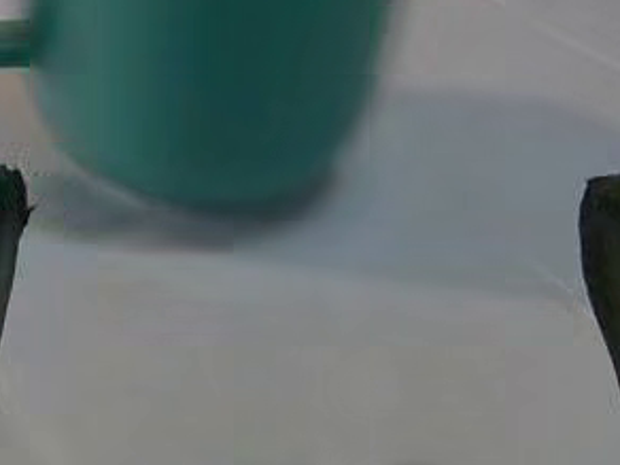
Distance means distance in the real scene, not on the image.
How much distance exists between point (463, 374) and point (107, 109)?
0.271 ft

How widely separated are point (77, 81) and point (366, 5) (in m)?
0.057

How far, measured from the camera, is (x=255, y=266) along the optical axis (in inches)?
6.68

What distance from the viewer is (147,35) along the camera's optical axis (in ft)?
0.492

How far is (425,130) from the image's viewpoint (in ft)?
0.731

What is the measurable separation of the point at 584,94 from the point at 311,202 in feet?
0.350

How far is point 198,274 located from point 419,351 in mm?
43

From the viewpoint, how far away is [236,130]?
0.535 ft

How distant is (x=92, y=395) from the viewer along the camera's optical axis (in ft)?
0.455

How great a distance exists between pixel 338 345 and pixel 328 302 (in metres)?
0.011

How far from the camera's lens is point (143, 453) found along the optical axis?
0.132 metres

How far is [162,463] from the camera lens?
0.132 metres

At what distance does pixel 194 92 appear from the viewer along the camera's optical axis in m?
0.157

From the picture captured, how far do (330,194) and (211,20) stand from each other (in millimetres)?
58

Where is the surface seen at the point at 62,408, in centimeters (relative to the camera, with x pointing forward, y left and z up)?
(13.5, 3.9, -2.8)

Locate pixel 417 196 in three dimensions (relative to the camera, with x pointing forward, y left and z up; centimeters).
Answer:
(19.9, -2.4, 0.9)

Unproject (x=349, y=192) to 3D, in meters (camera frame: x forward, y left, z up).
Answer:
(0.194, -0.009, 0.009)

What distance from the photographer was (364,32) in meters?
0.160
